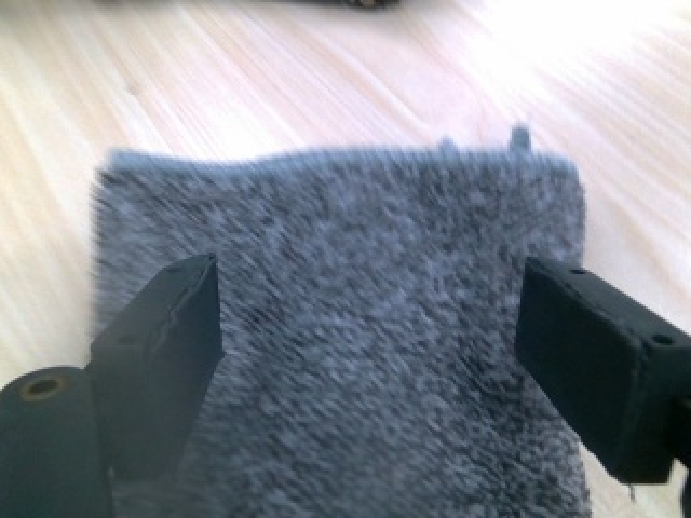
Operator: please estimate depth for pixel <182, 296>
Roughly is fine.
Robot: Looks like 8 centimeters.
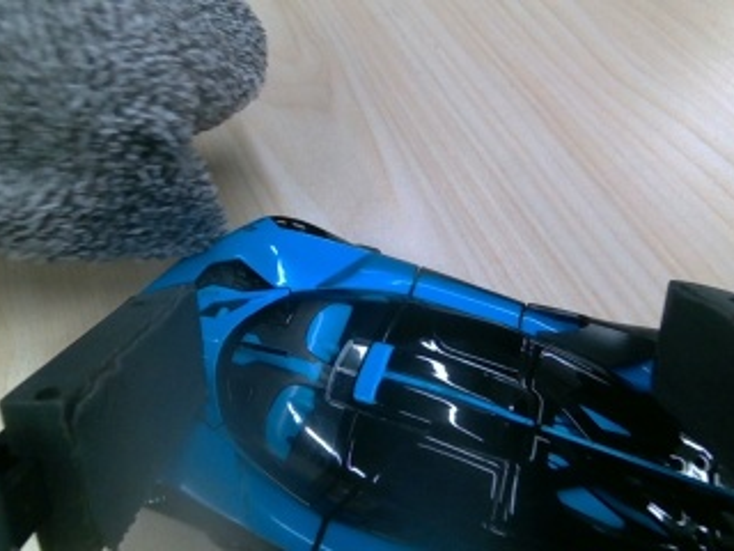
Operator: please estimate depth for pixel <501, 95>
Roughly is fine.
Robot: Looks like 18 centimeters.
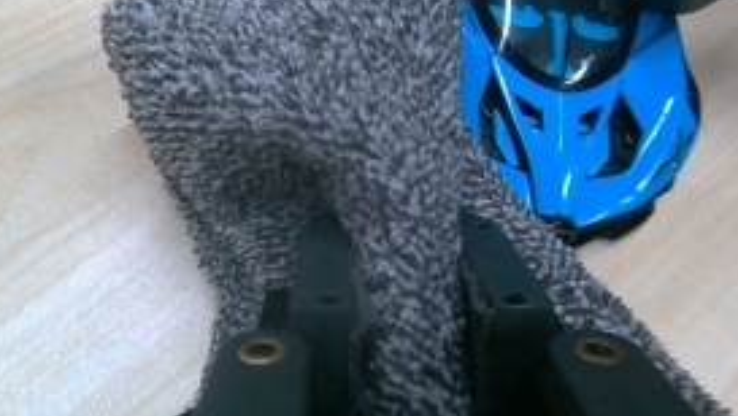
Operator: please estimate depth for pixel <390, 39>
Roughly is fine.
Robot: Looks like 8 centimeters.
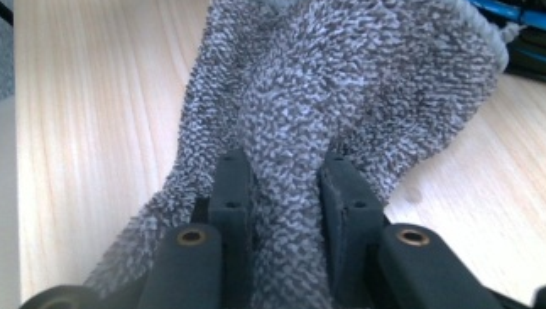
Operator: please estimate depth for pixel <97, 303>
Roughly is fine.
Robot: Looks like 6 centimeters.
